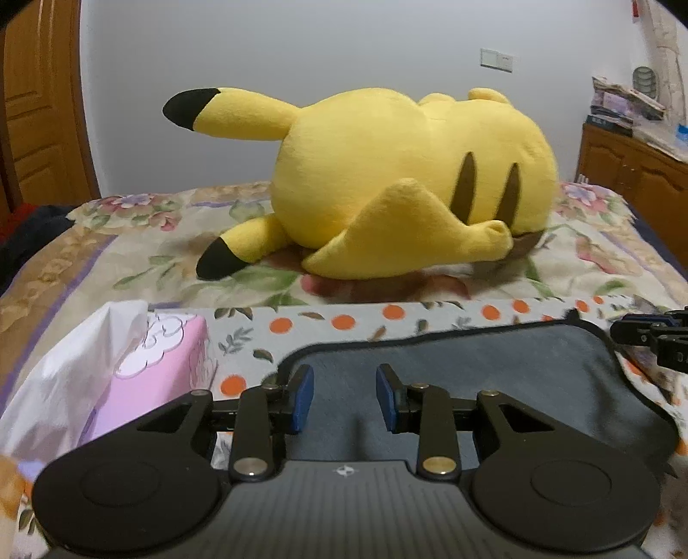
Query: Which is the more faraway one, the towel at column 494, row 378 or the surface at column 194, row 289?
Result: the surface at column 194, row 289
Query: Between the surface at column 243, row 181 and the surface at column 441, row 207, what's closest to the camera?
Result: the surface at column 441, row 207
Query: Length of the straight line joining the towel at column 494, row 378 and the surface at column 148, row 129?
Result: 62.9 inches
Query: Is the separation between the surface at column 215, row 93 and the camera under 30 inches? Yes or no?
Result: yes
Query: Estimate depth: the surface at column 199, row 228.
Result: 19.6 inches
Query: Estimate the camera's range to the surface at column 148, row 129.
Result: 43.8 inches
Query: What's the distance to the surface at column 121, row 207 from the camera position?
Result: 20.8 inches
